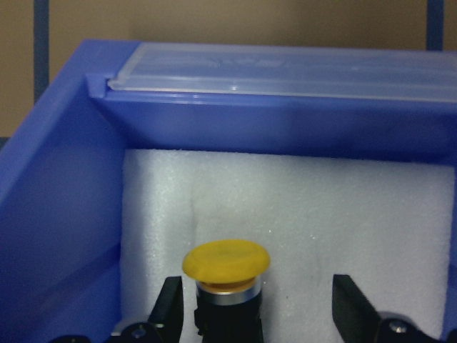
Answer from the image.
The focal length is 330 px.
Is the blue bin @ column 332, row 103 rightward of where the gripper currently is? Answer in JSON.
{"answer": true}
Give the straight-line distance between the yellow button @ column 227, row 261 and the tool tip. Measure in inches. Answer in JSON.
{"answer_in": 1.3}
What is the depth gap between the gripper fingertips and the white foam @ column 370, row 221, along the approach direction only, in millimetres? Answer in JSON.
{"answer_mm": 15}
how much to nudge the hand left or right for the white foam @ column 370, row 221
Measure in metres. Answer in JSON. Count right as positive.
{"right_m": 0.060}
